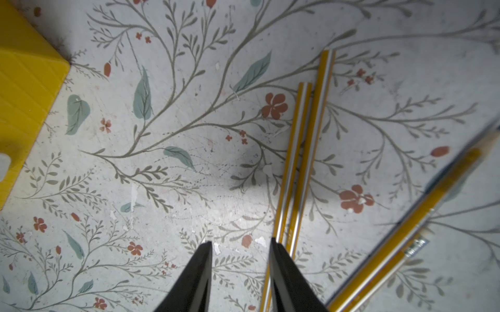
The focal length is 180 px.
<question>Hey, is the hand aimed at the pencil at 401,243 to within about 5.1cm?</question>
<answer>no</answer>
